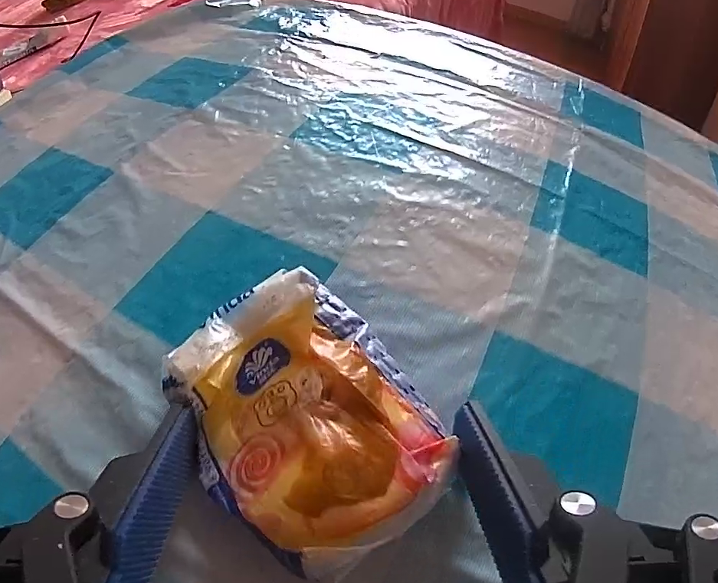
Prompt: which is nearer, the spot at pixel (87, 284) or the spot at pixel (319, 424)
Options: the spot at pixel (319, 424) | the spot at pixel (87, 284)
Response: the spot at pixel (319, 424)

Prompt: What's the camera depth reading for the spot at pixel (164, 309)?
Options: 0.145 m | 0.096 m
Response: 0.145 m

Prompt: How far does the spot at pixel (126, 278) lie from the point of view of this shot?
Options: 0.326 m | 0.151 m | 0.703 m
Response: 0.151 m

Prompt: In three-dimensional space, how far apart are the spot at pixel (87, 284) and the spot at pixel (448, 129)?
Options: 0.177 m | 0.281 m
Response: 0.177 m

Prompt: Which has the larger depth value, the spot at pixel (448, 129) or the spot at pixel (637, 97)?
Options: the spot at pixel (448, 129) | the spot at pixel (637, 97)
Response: the spot at pixel (637, 97)

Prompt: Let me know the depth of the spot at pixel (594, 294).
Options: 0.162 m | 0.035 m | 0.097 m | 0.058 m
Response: 0.162 m

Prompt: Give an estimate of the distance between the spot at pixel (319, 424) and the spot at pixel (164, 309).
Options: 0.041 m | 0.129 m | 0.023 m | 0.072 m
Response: 0.072 m

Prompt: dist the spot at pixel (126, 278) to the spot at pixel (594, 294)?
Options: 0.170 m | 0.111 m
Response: 0.170 m

